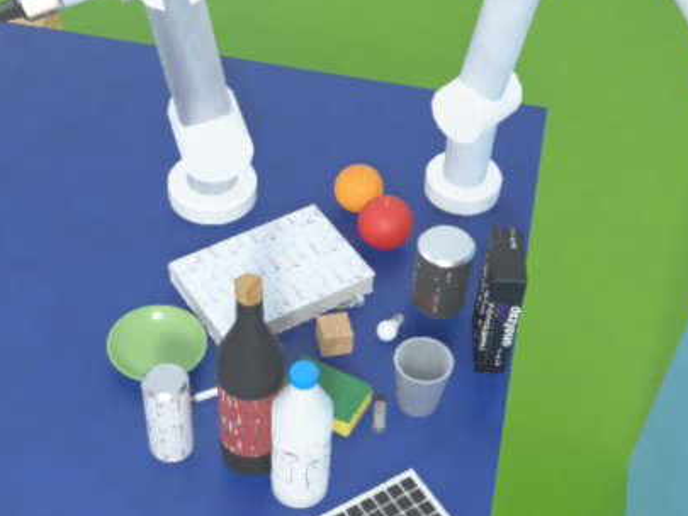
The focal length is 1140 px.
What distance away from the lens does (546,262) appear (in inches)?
115.04

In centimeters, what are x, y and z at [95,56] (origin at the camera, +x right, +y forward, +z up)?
(-41.6, 191.4, 33.7)

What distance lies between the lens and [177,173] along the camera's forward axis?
167.1cm

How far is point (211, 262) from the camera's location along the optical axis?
1554 millimetres

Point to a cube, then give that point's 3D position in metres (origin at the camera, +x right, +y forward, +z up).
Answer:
(333,335), at (-0.013, 1.467, -0.100)

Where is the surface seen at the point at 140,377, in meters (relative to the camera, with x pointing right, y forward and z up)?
(-0.259, 1.432, -0.152)

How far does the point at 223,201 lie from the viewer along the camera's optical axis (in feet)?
5.37

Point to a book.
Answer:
(287, 265)

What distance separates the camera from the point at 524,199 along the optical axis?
5.648 feet

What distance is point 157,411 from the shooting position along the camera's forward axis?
128.9cm

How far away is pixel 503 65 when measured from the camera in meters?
1.51

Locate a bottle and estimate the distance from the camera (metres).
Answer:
(248, 381), 1.225 metres

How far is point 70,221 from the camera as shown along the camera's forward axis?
5.387 feet

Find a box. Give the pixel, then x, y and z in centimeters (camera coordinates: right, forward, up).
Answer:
[498, 299], at (18.6, 138.4, -5.1)
